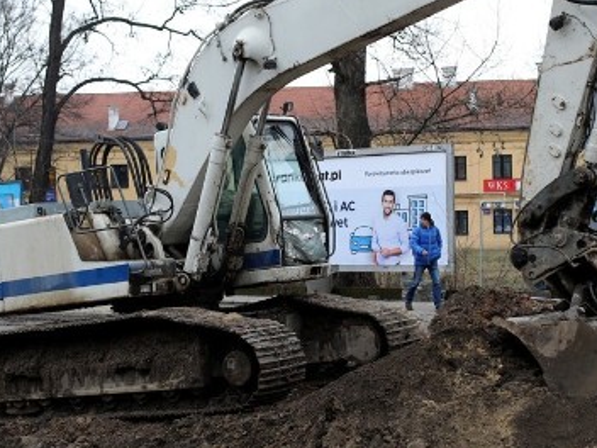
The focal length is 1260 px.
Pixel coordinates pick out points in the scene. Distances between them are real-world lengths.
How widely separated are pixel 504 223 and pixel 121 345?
17.2m

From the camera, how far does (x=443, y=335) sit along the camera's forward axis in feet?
25.0

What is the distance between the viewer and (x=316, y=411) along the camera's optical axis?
25.9ft

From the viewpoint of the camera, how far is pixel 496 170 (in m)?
59.1

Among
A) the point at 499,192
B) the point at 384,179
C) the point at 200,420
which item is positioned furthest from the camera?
the point at 499,192

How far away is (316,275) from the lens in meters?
11.0

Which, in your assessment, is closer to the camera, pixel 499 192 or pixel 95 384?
pixel 95 384

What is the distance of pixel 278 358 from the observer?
32.1ft

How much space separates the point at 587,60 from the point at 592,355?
1939 millimetres

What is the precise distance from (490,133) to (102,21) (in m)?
32.3

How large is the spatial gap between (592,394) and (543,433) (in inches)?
16.6

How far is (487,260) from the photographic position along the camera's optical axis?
961 inches

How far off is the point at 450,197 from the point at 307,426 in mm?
14576

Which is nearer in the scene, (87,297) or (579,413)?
(579,413)

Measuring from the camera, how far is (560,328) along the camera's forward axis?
704 centimetres

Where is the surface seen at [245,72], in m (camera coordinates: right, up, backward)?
(-0.43, 1.21, -10.07)

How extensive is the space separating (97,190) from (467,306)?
362 centimetres

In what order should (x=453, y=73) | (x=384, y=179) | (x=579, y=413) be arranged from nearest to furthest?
(x=579, y=413)
(x=384, y=179)
(x=453, y=73)

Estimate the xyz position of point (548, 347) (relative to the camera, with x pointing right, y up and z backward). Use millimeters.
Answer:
(1408, -692, -7057)

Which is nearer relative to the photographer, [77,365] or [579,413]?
[579,413]

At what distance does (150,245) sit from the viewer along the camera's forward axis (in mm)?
10590

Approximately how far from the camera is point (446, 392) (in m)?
7.23

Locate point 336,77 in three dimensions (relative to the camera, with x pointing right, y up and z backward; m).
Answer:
(0.68, 2.62, -22.52)
